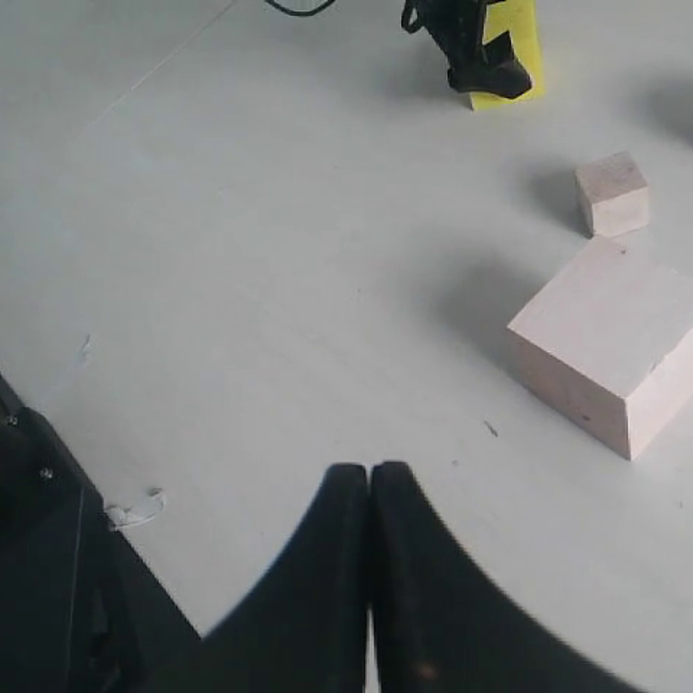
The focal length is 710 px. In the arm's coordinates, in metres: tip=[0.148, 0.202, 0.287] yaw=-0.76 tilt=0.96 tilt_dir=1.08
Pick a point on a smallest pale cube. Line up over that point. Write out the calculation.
Smallest pale cube: pixel (611, 184)
Where the gripper would land: (565, 684)
Offset right in the picture ~ 0.076 m
Offset up in the picture ~ 0.301 m
Picture right, in the arm's axes = (cos(yaw), sin(yaw)) = (cos(-0.76), sin(-0.76)) = (0.725, -0.689)
Picture up, in the arm's axes = (-sin(yaw), cos(yaw)) = (0.689, 0.725)
Move = offset right * picture right + offset up * picture up = 0.076 * (0.725, -0.689) + 0.301 * (0.689, 0.725) = (0.262, 0.166) m
New position = tip + move = (0.148, 0.202) + (0.262, 0.166) = (0.410, 0.368) m
Distance to move = sqrt(0.262**2 + 0.166**2) = 0.310 m
Lined up before moving (within 0.02 m)? 0.310 >= 0.02, so no
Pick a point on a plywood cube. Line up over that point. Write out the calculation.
Plywood cube: pixel (617, 338)
Where the gripper would land: (565, 684)
Offset right in the picture ~ 0.056 m
Offset up in the picture ~ 0.156 m
Picture right, in the arm's axes = (cos(yaw), sin(yaw)) = (cos(-0.76), sin(-0.76)) = (0.725, -0.689)
Picture up, in the arm's axes = (-sin(yaw), cos(yaw)) = (0.689, 0.725)
Move = offset right * picture right + offset up * picture up = 0.056 * (0.725, -0.689) + 0.156 * (0.689, 0.725) = (0.148, 0.075) m
New position = tip + move = (0.148, 0.202) + (0.148, 0.075) = (0.296, 0.277) m
Distance to move = sqrt(0.148**2 + 0.075**2) = 0.166 m
Lined up before moving (within 0.02 m)? 0.166 >= 0.02, so no
